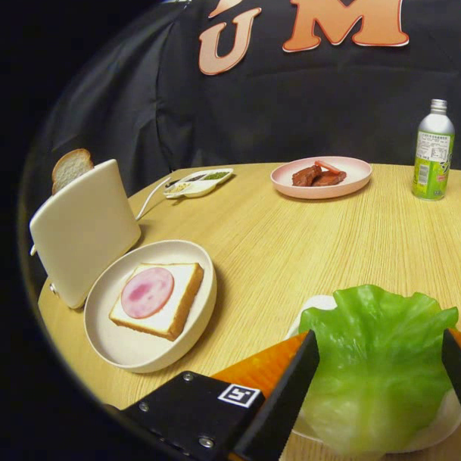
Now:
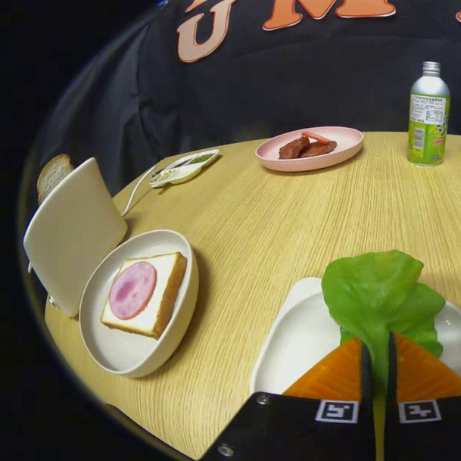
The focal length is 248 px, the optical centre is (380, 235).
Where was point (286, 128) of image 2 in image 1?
[299, 153]
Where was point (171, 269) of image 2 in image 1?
[189, 278]
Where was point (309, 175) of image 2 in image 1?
[321, 203]
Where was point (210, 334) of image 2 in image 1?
[225, 339]
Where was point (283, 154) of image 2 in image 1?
[296, 181]
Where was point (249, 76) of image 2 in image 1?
[266, 99]
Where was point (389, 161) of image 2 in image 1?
[395, 195]
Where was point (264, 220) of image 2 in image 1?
[278, 242]
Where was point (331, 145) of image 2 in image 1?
[342, 176]
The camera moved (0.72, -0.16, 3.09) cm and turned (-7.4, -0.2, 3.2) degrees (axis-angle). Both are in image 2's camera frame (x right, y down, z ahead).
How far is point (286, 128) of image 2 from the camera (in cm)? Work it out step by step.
Same point in image 1: (299, 153)
Lens distortion: too large to triangulate
Estimated depth ~ 65.5 cm
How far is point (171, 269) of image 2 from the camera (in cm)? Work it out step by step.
Same point in image 1: (189, 278)
Lens distortion: too large to triangulate
Estimated depth ~ 16.2 cm
